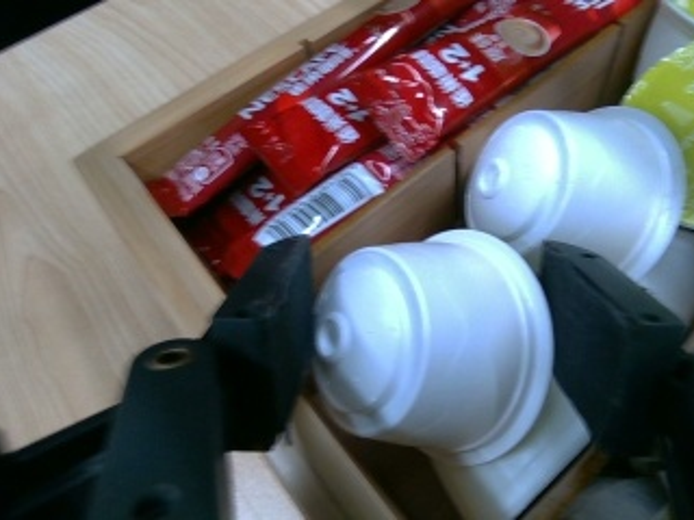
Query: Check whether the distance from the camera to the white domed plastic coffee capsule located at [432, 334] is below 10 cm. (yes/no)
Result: yes
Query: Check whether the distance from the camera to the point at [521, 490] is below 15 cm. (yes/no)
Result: yes
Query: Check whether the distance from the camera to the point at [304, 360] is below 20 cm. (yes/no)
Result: yes
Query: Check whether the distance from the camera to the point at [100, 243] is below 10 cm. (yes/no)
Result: no
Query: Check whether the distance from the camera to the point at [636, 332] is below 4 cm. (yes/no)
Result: no
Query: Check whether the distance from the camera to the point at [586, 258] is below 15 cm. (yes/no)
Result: yes
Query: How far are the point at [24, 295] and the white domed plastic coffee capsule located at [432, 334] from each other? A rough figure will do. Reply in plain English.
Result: Approximately 21 cm.
